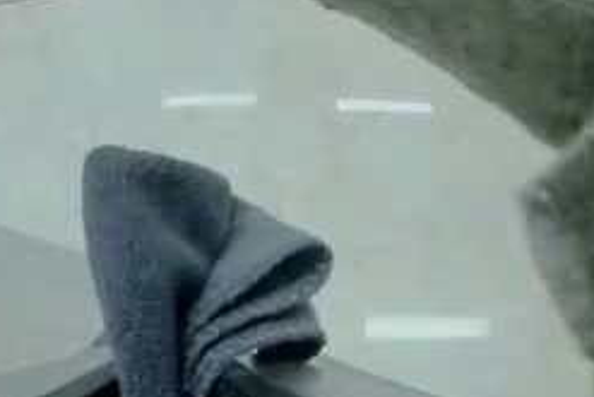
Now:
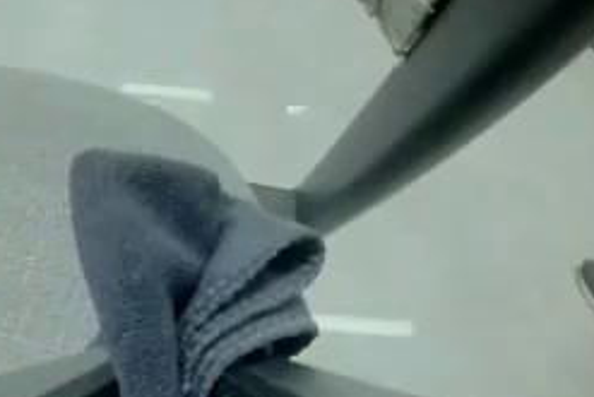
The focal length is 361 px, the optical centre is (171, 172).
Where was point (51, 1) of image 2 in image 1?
[72, 33]
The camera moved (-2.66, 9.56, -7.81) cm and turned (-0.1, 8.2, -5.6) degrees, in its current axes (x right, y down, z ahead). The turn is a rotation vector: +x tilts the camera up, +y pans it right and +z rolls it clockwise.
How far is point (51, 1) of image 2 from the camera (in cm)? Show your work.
Match in image 1: (72, 33)
Lens distortion: too large to triangulate
Depth by eye ≈ 121.2 cm
